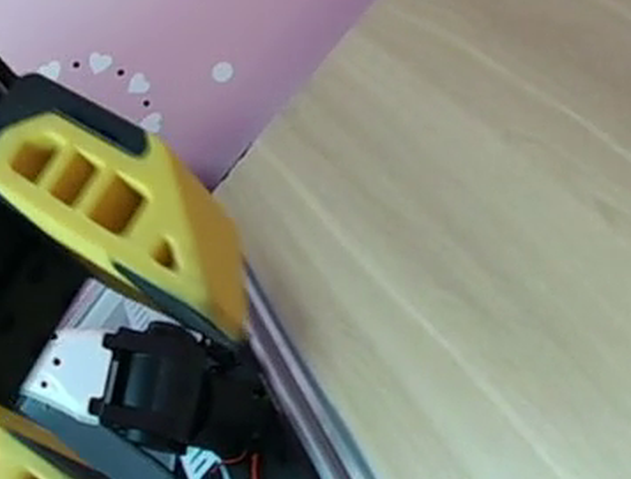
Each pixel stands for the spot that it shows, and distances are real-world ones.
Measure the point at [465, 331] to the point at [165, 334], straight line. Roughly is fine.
21 cm

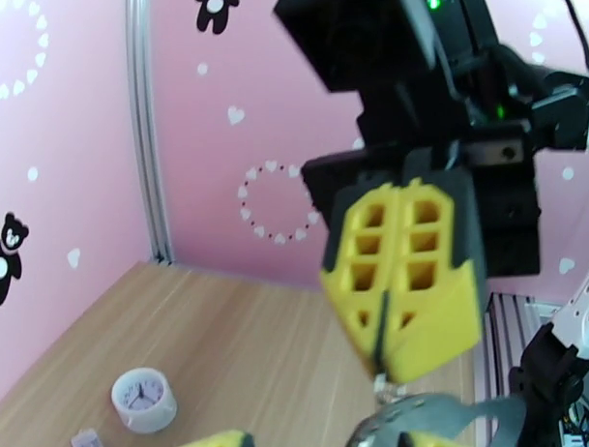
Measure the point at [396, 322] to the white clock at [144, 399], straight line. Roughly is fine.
48 cm

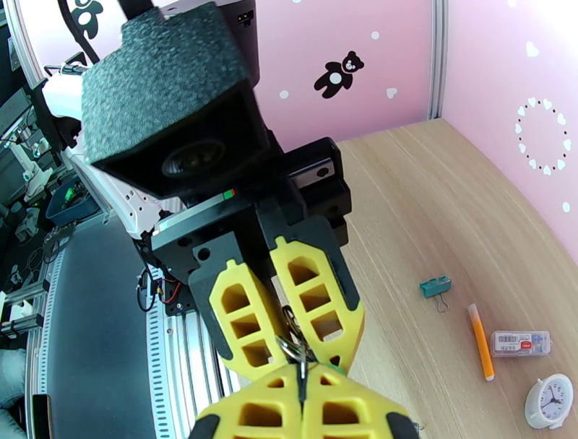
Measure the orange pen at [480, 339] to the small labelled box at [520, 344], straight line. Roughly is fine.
8 cm

